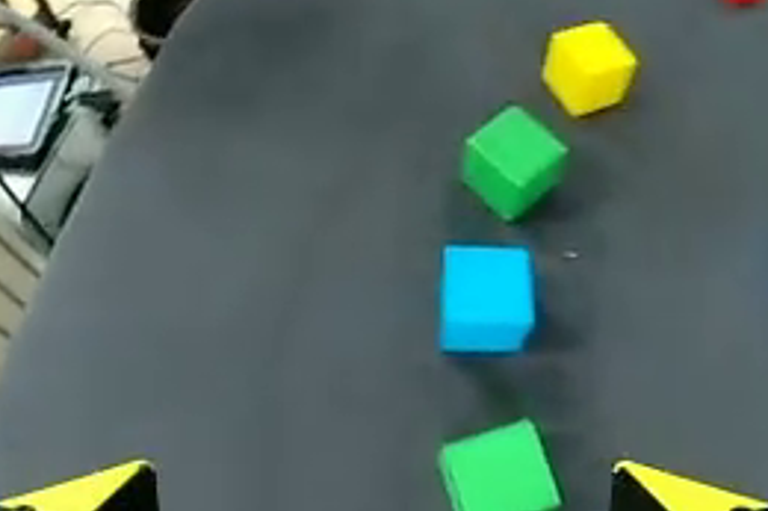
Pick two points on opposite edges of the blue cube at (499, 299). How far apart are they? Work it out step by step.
Physical size: about 3.2 cm
Edge pixels: (441, 299), (533, 299)
Size in the image = 533 - 441 = 92 px
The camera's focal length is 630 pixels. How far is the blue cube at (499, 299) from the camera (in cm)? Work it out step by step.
Distance from the camera = focal length * physical size / size in the image = 630 * 3.2 / 92 = 21.9 cm
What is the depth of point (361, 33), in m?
0.316
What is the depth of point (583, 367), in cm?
23.4
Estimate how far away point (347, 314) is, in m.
0.243
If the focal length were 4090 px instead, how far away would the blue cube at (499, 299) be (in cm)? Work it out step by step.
Distance from the camera = focal length * physical size / size in the image = 4090 * 3.2 / 92 = 142.3 cm
